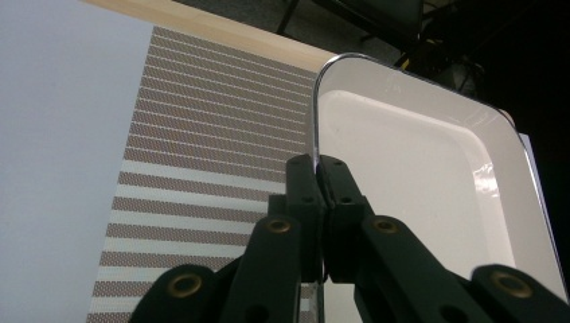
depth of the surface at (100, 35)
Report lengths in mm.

The surface at (100, 35) has a depth from the camera of 285 millimeters.

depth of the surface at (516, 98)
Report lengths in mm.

The surface at (516, 98) has a depth from the camera of 1401 millimeters.

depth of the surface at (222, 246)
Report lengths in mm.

The surface at (222, 246) has a depth from the camera of 272 millimeters.

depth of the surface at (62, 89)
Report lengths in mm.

The surface at (62, 89) has a depth from the camera of 259 millimeters.

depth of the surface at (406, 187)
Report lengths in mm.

The surface at (406, 187) has a depth from the camera of 198 millimeters.

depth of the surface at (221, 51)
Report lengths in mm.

The surface at (221, 51) has a depth from the camera of 331 millimeters.

